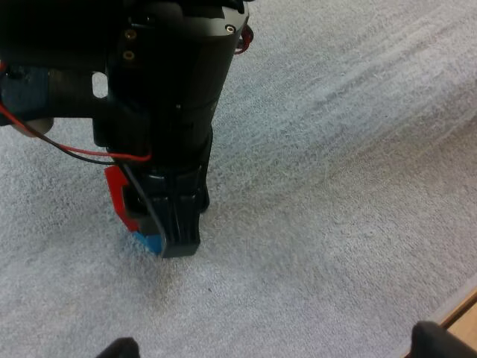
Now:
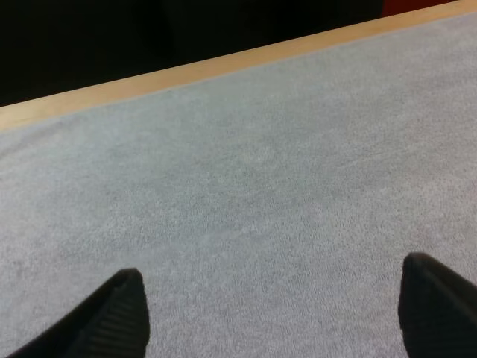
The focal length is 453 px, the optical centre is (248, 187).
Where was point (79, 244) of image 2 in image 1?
out of view
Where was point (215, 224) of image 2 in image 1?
out of view
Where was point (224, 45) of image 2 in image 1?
out of view
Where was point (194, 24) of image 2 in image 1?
out of view
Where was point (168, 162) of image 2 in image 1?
out of view
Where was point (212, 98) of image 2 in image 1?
out of view
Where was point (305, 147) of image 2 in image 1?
out of view
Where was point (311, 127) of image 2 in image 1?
out of view
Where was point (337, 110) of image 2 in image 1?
out of view
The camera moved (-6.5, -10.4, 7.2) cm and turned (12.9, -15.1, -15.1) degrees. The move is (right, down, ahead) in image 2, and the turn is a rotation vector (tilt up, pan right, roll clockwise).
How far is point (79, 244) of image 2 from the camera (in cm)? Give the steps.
Match in image 1: out of view, so can't triangulate
Depth ≈ 37.2 cm
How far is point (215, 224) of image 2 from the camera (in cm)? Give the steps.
Match in image 1: out of view, so can't triangulate
Depth ≈ 36.9 cm
